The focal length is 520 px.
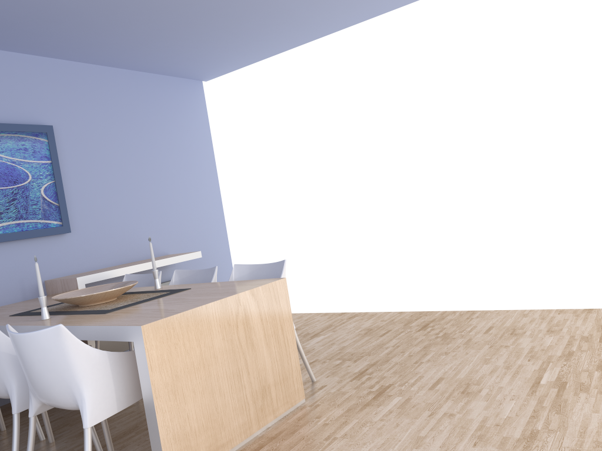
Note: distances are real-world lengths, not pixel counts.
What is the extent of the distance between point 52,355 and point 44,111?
2.96 metres

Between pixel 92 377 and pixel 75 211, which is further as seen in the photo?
pixel 75 211

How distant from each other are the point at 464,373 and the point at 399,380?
0.37 metres

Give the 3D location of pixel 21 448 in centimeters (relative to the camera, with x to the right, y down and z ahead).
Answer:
(-158, 126, 294)

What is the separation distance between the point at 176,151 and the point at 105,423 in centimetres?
341

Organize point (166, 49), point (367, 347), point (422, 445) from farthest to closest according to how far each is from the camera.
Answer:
point (166, 49)
point (367, 347)
point (422, 445)

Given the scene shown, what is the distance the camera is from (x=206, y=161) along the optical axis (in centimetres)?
582

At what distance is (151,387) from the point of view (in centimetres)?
214

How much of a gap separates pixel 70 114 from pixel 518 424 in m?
4.15

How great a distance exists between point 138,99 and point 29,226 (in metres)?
1.74

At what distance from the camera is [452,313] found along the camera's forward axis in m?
4.47

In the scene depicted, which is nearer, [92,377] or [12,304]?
[92,377]

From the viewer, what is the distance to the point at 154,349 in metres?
2.17

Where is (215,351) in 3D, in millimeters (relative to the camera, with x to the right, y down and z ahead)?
(-401, 592, 2447)

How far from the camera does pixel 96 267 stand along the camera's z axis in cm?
458

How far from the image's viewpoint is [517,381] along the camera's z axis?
278cm

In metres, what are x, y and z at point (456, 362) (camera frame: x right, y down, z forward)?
(0.96, 0.85, 3.23)

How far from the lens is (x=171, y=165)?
5.41 m

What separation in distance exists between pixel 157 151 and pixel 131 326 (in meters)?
3.42

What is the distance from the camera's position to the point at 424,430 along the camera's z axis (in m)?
2.38

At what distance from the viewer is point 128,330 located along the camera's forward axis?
7.15ft

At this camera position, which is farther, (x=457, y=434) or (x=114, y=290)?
(x=114, y=290)

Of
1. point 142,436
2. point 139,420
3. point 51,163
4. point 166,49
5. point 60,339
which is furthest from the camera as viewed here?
point 166,49
